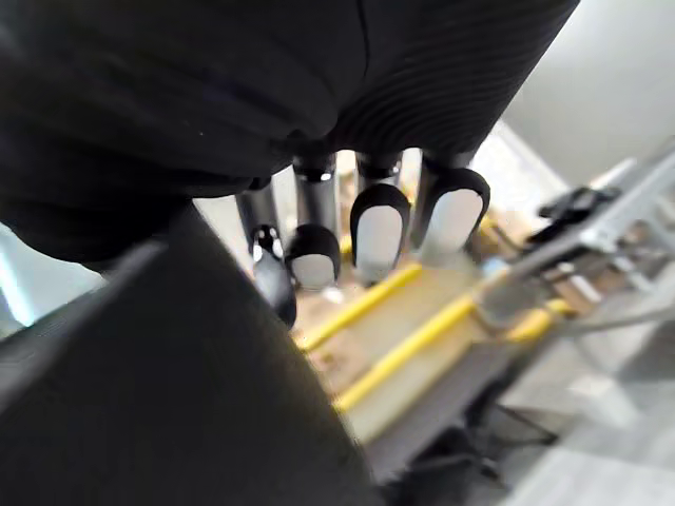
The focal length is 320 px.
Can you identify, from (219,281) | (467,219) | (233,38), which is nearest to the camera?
(233,38)

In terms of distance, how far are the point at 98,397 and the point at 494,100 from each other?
0.11m

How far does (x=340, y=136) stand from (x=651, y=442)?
1.51 metres

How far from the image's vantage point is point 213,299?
65 mm

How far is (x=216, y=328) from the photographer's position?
6.4 cm

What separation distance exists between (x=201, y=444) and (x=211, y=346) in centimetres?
1.7

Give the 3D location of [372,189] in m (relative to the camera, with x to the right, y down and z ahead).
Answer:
(0.014, -0.026, 0.105)

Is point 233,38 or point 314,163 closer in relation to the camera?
point 233,38

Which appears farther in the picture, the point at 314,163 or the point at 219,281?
the point at 314,163

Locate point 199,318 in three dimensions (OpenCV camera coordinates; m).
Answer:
(-0.025, 0.010, 0.062)

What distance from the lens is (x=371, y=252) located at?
4.54 inches

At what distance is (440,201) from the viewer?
4.04 inches

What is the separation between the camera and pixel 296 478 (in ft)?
0.20

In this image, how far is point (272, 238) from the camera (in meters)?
0.12

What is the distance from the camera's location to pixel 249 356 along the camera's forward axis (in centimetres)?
6.5

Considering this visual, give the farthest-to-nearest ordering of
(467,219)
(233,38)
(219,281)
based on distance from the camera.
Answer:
(467,219) > (219,281) > (233,38)

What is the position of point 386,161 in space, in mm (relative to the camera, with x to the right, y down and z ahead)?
(19, -35, 106)

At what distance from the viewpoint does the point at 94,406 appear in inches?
2.73

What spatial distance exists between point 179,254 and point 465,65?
69 mm

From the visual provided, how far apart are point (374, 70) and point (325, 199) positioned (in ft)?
0.20

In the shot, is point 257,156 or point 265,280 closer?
point 257,156

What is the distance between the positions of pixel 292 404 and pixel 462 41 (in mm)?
80

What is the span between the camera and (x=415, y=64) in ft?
0.21
